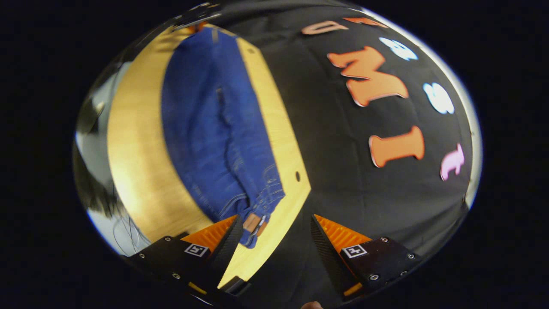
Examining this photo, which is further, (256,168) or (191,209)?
(256,168)

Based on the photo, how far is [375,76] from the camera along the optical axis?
0.360m

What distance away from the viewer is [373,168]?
0.489 m

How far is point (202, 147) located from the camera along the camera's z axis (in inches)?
8.82

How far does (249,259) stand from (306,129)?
594 millimetres

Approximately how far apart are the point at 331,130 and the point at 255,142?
0.357 m

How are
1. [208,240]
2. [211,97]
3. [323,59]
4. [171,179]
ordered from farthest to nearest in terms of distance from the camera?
[323,59] > [211,97] > [171,179] > [208,240]

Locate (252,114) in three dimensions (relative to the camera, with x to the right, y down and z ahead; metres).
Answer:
(-0.068, -0.150, 0.393)

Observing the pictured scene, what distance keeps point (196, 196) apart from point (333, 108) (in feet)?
1.919

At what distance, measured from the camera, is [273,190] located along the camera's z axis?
38.5cm

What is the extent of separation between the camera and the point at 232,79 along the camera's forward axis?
33.4 centimetres

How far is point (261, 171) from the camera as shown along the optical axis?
0.364 meters

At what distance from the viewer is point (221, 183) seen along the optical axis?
0.237 meters

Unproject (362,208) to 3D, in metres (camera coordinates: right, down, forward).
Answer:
(0.425, 0.281, 0.525)

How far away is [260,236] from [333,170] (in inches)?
18.21

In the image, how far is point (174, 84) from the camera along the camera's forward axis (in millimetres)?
172

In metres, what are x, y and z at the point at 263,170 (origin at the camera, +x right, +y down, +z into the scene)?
(-0.031, 0.040, 0.375)

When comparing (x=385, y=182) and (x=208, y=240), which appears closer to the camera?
(x=208, y=240)

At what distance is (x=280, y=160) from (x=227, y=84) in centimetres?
33.1

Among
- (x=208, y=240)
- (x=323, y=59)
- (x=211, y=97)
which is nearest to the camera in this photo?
(x=208, y=240)

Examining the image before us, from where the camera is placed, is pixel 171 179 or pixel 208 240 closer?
pixel 208 240

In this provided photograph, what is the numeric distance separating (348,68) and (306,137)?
431mm

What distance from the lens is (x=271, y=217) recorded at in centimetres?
34.3
